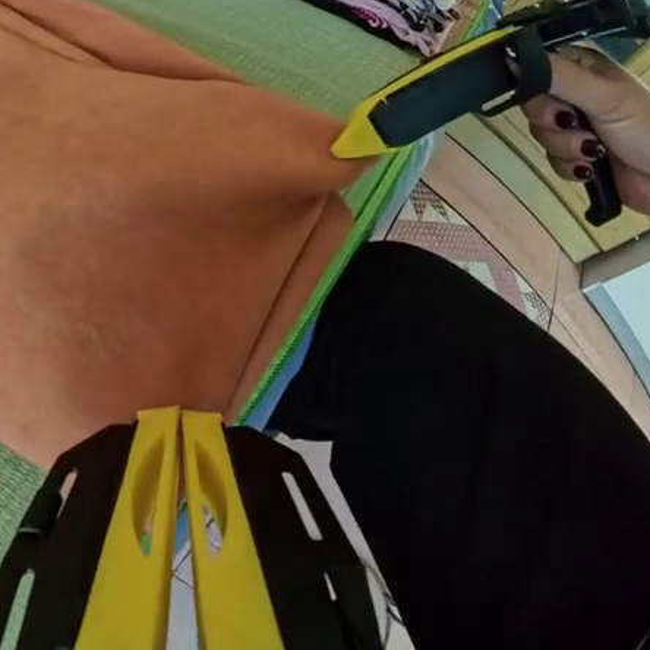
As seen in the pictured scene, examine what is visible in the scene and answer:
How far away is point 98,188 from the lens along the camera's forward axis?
9.58 inches

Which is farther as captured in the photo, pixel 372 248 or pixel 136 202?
pixel 372 248

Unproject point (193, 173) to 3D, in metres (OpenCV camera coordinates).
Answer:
(-0.082, -0.107, 0.269)

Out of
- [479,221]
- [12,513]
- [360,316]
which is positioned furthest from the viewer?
[479,221]

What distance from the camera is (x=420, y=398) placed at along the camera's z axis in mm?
333

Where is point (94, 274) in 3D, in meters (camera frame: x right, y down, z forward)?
(-0.139, -0.037, 0.230)

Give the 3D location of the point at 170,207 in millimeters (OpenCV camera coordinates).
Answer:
(-97, -82, 260)

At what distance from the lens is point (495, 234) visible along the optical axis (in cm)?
164.4

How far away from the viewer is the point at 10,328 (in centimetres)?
20.2

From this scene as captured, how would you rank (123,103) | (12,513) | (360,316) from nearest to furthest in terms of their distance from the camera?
(12,513) → (123,103) → (360,316)

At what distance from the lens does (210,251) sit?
0.882 ft

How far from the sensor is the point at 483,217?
1649 millimetres

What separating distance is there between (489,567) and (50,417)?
32.5cm

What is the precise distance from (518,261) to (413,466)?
1.568 meters

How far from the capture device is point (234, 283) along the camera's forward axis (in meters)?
0.274

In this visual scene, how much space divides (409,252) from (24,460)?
37.2 cm

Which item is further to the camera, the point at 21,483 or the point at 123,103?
the point at 123,103

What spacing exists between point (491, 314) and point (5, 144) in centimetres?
40.7

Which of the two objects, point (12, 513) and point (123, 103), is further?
point (123, 103)

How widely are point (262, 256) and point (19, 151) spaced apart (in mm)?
196

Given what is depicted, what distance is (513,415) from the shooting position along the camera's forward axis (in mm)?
313

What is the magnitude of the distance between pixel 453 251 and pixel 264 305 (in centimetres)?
134.0

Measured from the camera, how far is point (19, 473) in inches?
8.40
